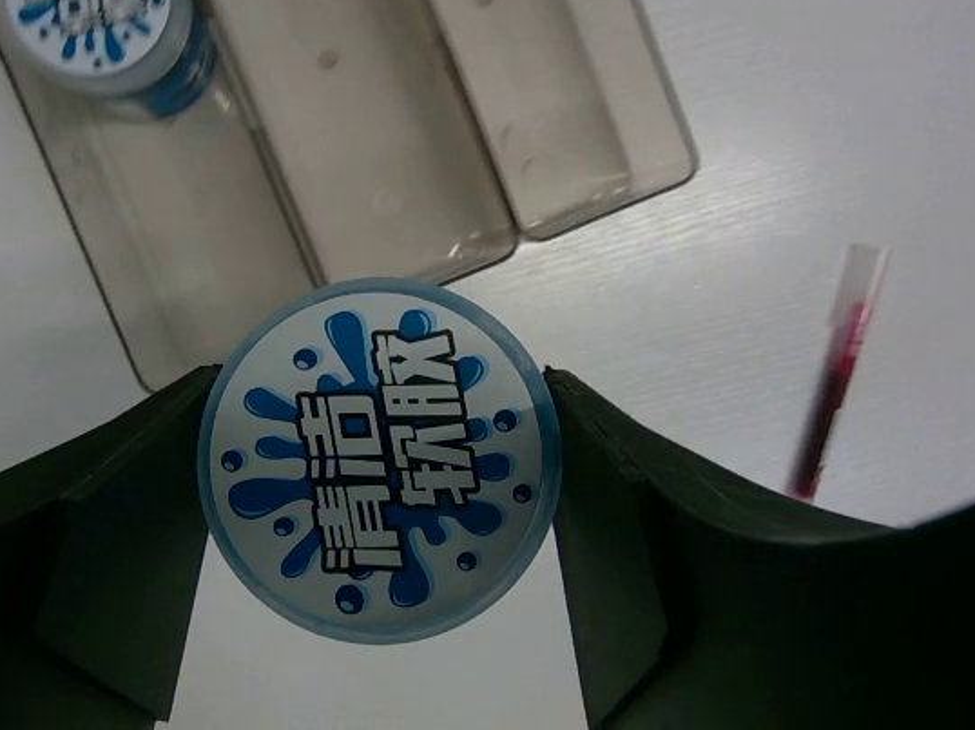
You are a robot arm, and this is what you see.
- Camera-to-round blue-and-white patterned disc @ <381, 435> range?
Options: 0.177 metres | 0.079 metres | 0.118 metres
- 0.118 metres
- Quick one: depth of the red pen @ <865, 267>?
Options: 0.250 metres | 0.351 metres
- 0.351 metres
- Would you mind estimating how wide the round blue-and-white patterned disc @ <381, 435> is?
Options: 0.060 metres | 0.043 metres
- 0.060 metres
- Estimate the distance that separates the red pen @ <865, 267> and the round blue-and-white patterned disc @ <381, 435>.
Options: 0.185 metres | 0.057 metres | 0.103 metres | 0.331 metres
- 0.331 metres
